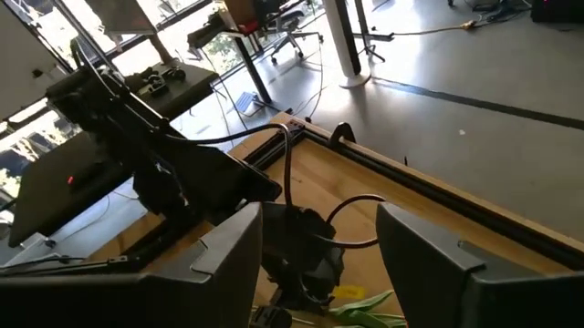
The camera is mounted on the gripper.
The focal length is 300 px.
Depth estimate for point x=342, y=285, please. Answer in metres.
Approximately 0.47 meters.

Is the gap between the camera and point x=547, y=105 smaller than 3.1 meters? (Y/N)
Y

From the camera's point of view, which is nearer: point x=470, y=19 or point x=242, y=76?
Point x=470, y=19 is nearer the lens.

